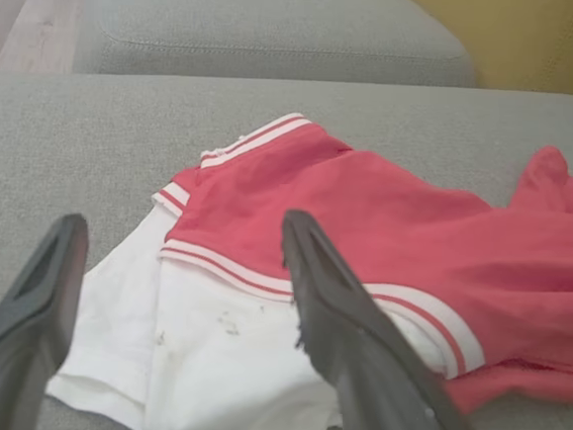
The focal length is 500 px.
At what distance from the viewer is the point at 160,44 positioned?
59.4 centimetres

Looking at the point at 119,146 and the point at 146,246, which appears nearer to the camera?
the point at 146,246

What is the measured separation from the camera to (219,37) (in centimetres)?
62.0

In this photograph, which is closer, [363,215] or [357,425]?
[357,425]

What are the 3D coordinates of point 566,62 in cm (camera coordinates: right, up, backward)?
(36.6, 20.4, -72.0)

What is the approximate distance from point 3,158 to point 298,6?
52.6 centimetres

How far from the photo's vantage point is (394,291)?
213 millimetres

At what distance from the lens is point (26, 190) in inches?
10.72

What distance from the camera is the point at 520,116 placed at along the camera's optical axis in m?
0.483

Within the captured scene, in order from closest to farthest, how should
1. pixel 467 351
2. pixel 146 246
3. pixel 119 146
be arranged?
pixel 467 351 → pixel 146 246 → pixel 119 146

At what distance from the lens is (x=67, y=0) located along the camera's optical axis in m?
1.574

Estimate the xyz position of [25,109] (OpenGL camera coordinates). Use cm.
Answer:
(-20.1, 8.2, -34.9)

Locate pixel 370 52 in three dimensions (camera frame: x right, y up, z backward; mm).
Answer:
(110, 219, -684)

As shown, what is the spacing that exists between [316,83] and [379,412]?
0.437 metres

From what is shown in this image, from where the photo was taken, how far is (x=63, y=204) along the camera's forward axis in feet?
0.880

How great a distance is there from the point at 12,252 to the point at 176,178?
0.332ft

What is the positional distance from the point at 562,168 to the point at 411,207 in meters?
0.148

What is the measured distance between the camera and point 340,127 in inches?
15.68

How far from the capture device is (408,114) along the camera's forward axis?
441mm

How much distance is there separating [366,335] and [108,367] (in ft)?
0.514

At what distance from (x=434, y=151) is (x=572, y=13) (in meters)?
0.441

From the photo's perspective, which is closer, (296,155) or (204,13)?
(296,155)

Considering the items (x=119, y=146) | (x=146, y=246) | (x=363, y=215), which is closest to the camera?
(x=146, y=246)
